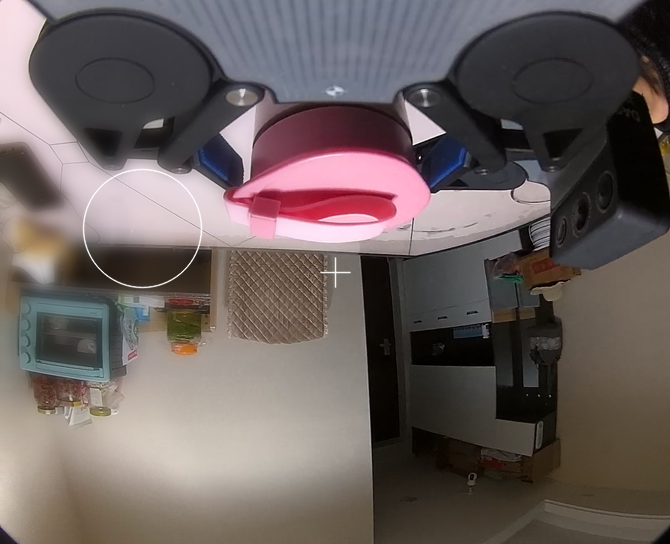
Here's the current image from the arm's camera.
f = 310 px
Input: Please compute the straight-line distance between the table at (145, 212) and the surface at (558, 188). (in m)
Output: 0.515 metres.
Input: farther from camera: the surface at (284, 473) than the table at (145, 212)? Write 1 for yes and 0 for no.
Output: 1
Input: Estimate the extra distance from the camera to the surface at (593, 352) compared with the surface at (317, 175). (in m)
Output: 1.426 metres.
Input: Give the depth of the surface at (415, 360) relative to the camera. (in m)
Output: 3.108 metres.
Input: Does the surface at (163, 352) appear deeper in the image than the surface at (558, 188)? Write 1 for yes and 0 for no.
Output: 1
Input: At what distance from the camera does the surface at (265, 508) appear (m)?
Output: 1.115 metres.
